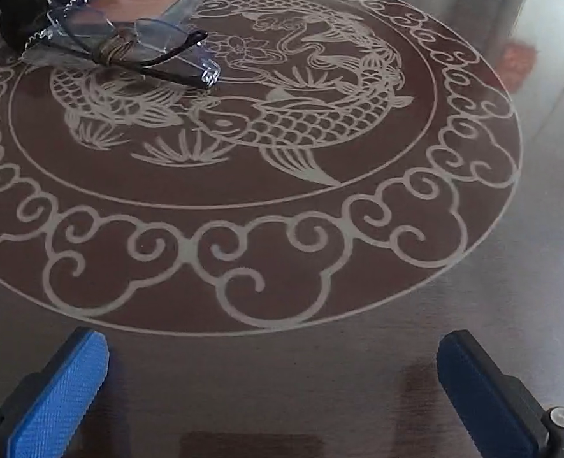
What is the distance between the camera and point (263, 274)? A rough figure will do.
170 millimetres

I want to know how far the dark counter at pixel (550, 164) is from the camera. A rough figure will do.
229 millimetres

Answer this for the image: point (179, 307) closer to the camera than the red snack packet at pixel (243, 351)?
The camera can't see the red snack packet from here.

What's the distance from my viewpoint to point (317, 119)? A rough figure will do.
230 millimetres

